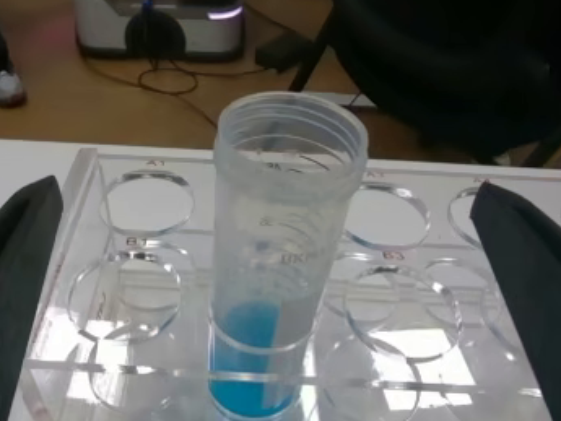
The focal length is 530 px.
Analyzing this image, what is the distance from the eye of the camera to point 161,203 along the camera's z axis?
252mm

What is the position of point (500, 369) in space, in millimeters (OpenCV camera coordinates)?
(76, 56, 191)

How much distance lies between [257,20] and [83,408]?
208.3 cm

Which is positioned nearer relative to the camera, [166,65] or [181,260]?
[181,260]

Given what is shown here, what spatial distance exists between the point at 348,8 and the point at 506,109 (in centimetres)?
32.3

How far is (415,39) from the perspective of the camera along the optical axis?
0.848m

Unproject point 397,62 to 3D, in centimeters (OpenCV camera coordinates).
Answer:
(18.4, -23.6, 86.7)

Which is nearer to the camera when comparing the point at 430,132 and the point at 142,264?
the point at 142,264

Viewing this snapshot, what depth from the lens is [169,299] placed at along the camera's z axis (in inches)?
7.77

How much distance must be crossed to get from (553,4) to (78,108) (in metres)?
1.279

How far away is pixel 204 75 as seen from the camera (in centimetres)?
173.7

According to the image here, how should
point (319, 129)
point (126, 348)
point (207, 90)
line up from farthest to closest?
point (207, 90) → point (126, 348) → point (319, 129)

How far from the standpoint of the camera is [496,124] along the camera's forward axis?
816 mm

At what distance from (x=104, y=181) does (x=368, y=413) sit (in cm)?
11.9

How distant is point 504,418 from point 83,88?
5.453 ft

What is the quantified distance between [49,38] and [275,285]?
2035 mm

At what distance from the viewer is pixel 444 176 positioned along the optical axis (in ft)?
0.642

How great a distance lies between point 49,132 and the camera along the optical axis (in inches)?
56.88

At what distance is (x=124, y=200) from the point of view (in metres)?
0.252

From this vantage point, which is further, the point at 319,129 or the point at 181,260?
the point at 181,260

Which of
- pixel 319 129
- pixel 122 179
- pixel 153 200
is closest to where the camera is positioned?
pixel 319 129

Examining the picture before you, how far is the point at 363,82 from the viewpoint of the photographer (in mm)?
966

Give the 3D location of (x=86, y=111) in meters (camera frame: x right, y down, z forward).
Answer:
(-0.584, -0.300, 1.534)
